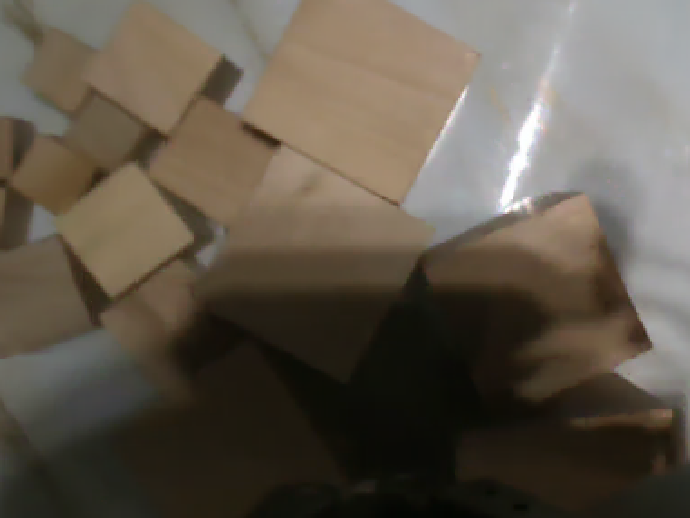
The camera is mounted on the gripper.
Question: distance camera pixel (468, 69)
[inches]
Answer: 8.6 in

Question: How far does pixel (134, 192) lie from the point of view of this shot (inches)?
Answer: 9.7 in

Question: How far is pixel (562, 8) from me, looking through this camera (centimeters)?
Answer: 26.4 cm

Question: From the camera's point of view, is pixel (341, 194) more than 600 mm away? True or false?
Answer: false

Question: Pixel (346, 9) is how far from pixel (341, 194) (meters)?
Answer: 0.049 m

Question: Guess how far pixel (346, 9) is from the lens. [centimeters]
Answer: 22.1 cm

